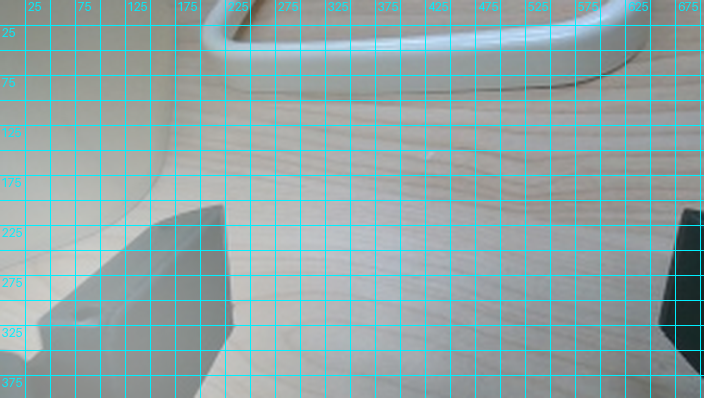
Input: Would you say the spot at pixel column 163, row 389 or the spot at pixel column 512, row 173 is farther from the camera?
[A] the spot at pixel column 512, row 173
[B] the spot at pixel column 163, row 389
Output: A
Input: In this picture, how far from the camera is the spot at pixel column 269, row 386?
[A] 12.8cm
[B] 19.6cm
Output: A
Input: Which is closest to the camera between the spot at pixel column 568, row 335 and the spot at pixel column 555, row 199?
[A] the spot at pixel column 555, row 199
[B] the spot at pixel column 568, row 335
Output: B
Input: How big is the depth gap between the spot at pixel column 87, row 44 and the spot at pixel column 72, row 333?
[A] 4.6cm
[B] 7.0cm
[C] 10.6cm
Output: C
